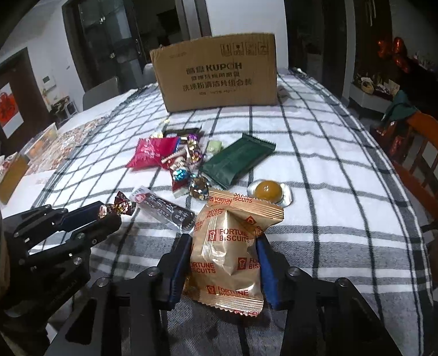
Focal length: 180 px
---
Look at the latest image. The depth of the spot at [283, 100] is 338 millimetres.
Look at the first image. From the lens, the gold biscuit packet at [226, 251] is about 91 millimetres away.
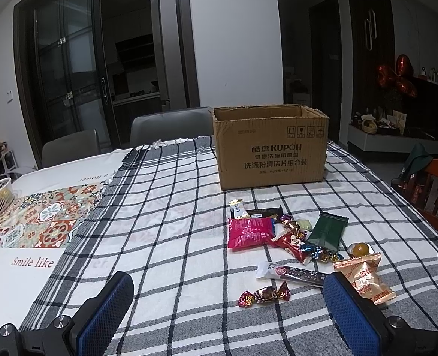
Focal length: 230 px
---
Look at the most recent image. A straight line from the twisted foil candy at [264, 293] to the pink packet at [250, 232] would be 105 millimetres long.
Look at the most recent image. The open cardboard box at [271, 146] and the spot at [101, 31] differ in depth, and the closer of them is the open cardboard box at [271, 146].
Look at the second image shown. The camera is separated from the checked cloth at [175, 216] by 419 millimetres.
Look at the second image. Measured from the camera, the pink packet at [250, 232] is 323 millimetres away.
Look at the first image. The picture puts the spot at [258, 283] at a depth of 82 millimetres.
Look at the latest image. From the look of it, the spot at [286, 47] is 3270 millimetres from the camera.
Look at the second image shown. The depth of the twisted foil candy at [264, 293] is 229 millimetres.
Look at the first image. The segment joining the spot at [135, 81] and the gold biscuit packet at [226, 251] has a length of 1988 millimetres.
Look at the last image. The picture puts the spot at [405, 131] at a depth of 2070 millimetres.
